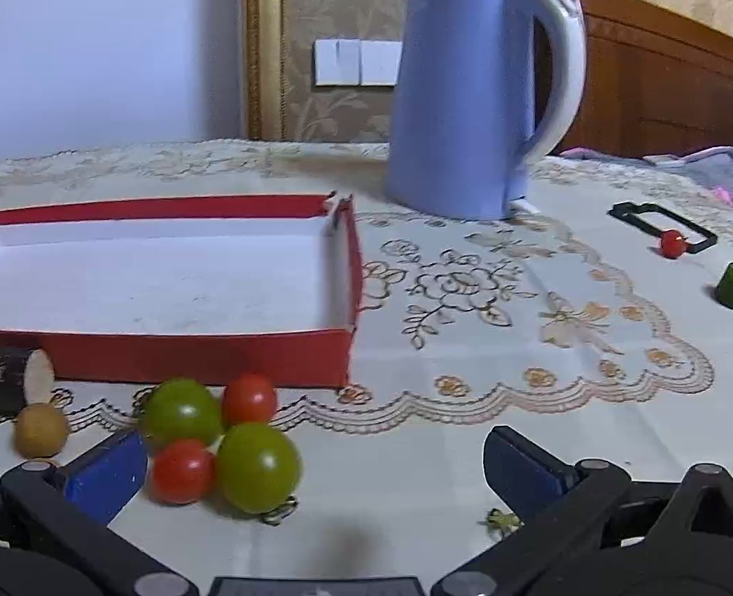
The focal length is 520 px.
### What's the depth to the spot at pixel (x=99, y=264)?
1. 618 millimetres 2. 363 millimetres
2

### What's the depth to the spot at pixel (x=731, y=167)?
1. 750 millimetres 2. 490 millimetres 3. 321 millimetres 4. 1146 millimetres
4

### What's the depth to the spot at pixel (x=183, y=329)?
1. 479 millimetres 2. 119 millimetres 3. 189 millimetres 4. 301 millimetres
4

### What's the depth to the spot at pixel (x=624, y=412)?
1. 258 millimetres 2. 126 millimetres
1

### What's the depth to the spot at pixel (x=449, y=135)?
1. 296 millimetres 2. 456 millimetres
2

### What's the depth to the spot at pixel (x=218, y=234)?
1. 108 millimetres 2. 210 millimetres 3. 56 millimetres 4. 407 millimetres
4

